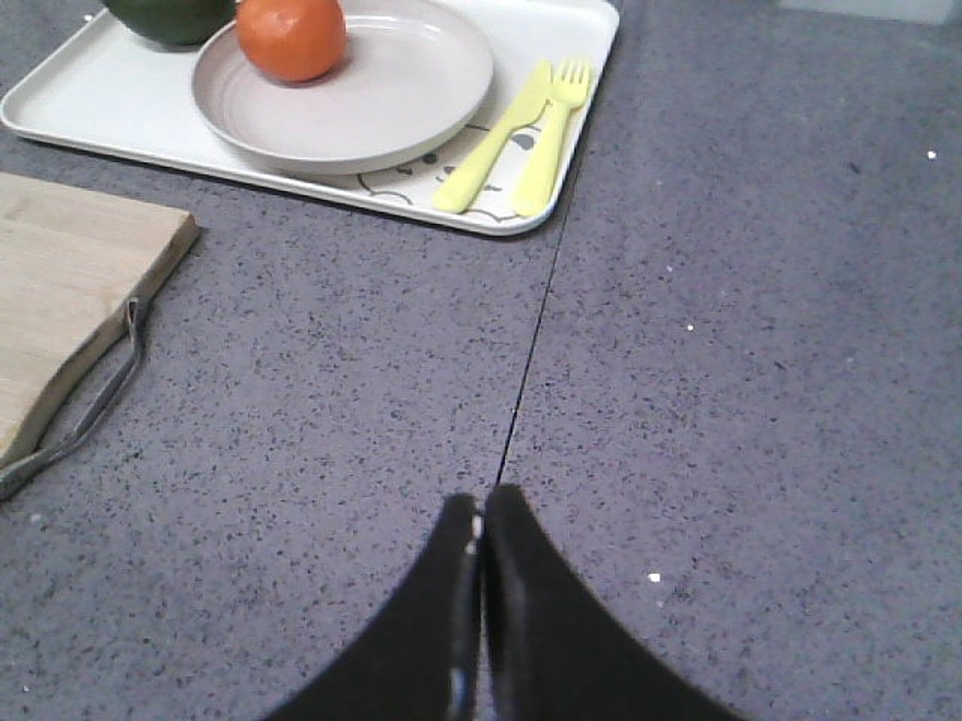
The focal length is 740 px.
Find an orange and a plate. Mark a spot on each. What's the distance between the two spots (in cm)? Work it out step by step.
Orange: at (295, 38), depth ≈ 48.0 cm
Plate: at (409, 83), depth ≈ 52.2 cm
Difference across the image ≈ 7.1 cm
Depth difference = 52.2 - 48.0 = 4.2 cm
Total distance = sqrt(difference across the image^2 + depth difference^2) = sqrt(7.1^2 + 4.2^2) = 8.2 cm
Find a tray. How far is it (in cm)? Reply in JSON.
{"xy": [128, 83], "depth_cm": 52.5}
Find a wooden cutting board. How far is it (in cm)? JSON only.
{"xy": [81, 251], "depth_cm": 40.5}
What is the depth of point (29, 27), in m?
0.58
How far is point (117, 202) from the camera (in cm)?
42.9
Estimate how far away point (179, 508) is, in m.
0.33
